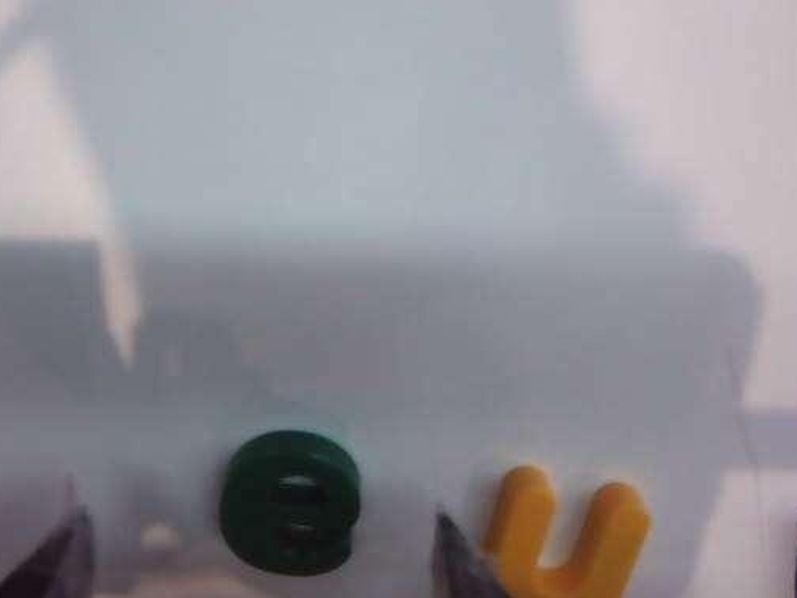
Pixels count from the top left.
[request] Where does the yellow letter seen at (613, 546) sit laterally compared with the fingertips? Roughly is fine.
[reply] Maybe 5 centimetres right.
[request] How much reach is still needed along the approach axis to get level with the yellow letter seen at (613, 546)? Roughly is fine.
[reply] Around 1 centimetre forward.
